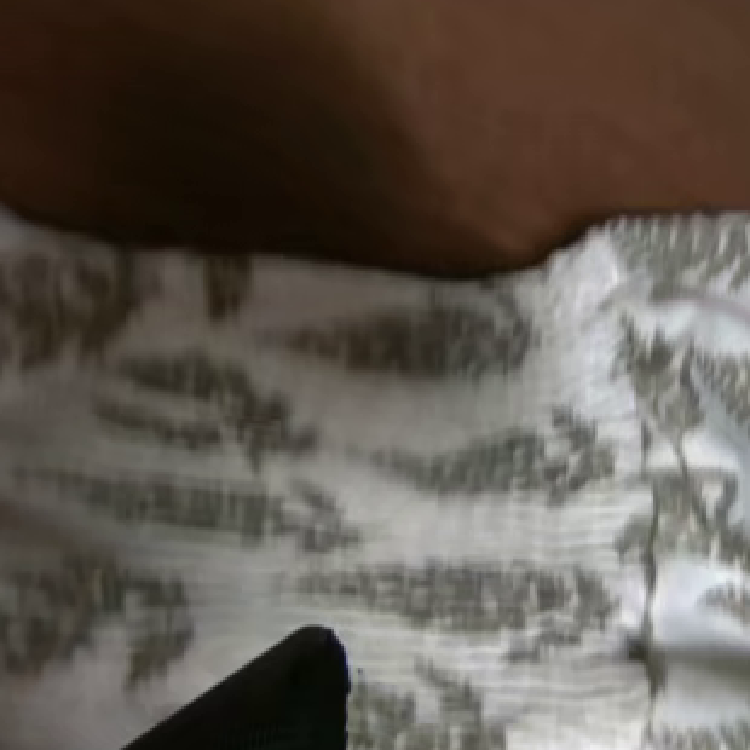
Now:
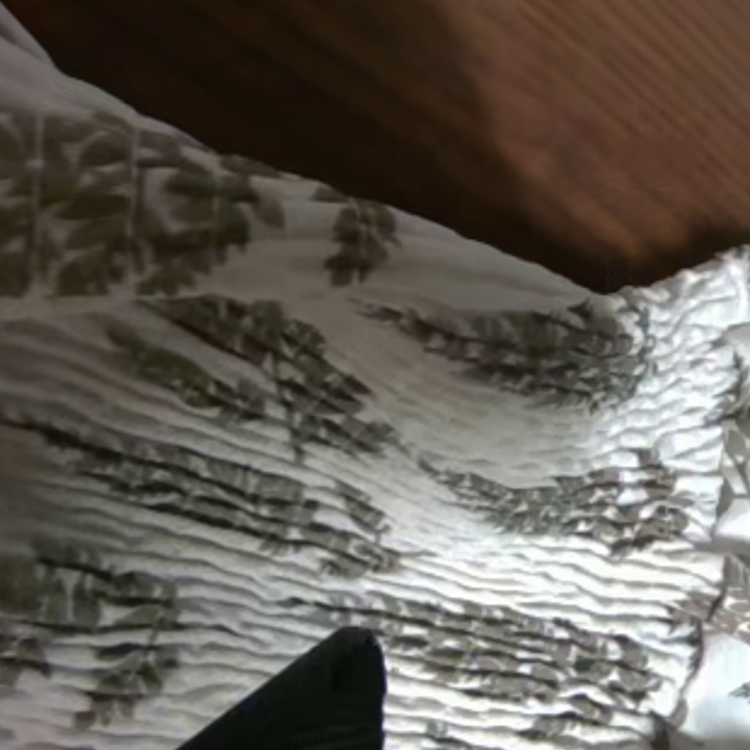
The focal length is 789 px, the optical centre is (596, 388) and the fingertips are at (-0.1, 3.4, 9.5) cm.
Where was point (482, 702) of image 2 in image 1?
[460, 635]
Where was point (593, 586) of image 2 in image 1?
[541, 528]
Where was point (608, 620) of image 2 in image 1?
[561, 554]
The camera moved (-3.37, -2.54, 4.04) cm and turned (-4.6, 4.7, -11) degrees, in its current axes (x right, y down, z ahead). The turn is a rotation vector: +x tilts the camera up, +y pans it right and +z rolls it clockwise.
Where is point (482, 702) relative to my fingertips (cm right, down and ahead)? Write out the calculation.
Same point in image 1: (460, 635)
Lens distortion: small
With the camera's turn undone = (460, 635) rotated by (4.6, -4.7, 11) degrees = (357, 535)
Parallax in y = 535 - 702 = -167 px
Pixels from centre = 535 - 388 = 147 px
Depth = (focal length · move down - pixels from centre · move ahead) / parallax = (789 · (-2.54) - 147 · 4.04) / (-167) = (-2004.06 - 593.88) / (-167) = -2597.94 / (-167) = 15.6 cm
Right of the camera = (x - centre x) · depth / focal length = (482 - 596) · 15.6 / 789 = -2.3 cm
Down from the camera = (y - centre y) · depth / focal length = (702 - 388) · 15.6 / 789 = 6.2 cm
Offset = (right, down, depth) - fingertips = (-2.3, 6.2, 15.6) - (-0.1, 3.4, 9.5) = (-2.2, 2.8, 6.1) cm
Between the fingers? no
